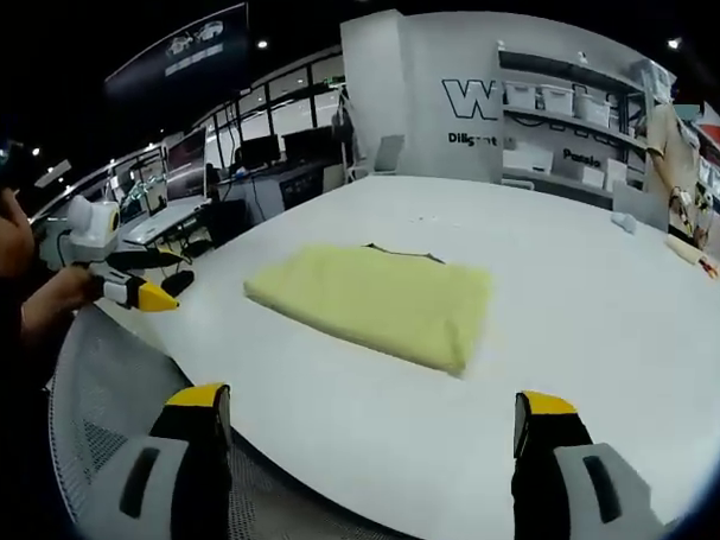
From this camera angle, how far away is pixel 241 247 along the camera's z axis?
602mm

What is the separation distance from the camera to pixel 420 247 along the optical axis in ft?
1.590

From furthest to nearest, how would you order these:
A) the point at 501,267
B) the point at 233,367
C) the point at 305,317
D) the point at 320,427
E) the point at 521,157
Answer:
the point at 521,157 > the point at 501,267 > the point at 305,317 > the point at 233,367 > the point at 320,427

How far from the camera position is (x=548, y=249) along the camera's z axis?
0.429 m

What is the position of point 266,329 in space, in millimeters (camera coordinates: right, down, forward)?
(-132, 82, 326)

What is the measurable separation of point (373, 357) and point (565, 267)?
0.407m

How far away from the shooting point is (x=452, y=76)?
191.7 centimetres

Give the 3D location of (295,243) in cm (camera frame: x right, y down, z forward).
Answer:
(-15.0, -6.2, 57.1)

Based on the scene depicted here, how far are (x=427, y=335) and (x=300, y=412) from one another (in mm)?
168

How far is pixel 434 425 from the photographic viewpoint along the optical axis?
186mm

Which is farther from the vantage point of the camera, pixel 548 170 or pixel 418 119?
pixel 418 119

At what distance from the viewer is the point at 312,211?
77.8 centimetres

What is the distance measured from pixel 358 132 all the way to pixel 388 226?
2300mm

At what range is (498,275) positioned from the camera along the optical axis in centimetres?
37.1

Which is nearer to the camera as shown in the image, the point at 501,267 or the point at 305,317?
the point at 305,317

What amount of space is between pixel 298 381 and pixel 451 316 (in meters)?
0.203

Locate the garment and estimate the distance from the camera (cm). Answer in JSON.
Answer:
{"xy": [380, 302], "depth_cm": 34.6}

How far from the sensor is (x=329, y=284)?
0.399 m
